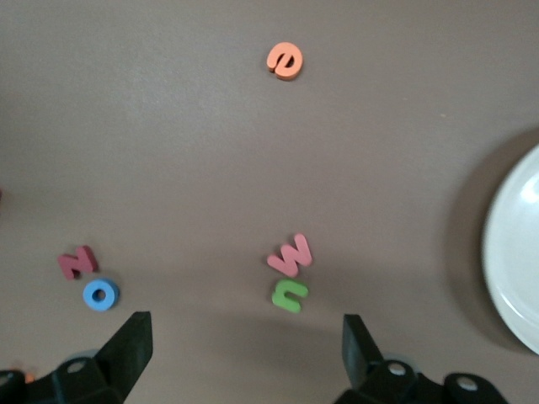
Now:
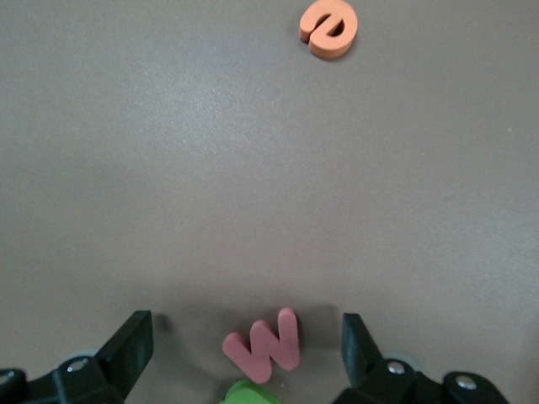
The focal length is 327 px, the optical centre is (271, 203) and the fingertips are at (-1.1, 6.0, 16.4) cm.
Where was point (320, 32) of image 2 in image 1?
[280, 66]
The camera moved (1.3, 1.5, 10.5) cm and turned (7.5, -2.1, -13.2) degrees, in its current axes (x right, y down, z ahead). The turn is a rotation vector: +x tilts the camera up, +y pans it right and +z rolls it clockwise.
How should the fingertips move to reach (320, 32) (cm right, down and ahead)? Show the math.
Match in image 1: (280, 66)
Lens distortion: small
Without the rotation = (280, 66) rotated by (-7.5, 2.1, 13.2) degrees = (316, 120)
Shift in y = 120 - 32 = 88 px
Pixels from centre = 120 - 203 = -83 px
Depth = (focal length * move down - pixels from centre * move ahead) / shift = (327 * 1.5 - (-83) * 10.5) / 88 = (490.5 - (-871.5)) / 88 = 1362 / 88 = 15.5 cm
Right of the camera = (x - centre x) * depth / focal length = (320 - 271) * 15.5 / 327 = 2.3 cm
Down from the camera = (y - centre y) * depth / focal length = (32 - 203) * 15.5 / 327 = -8.1 cm
From the fingertips = (right, down, depth) - fingertips = (2.3, -8.1, 15.5) - (-1.1, 6.0, 16.4) = (3.4, -14.1, -0.9) cm
Would the fingertips close on that exact spot? no
